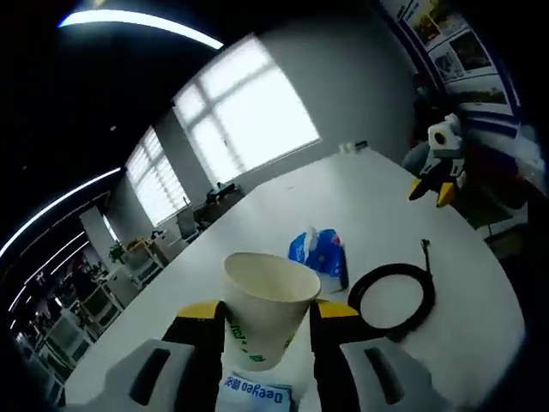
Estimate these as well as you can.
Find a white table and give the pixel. (300,206)
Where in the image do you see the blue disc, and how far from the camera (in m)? I'd need a view that shows the blue disc, and this one doesn't.
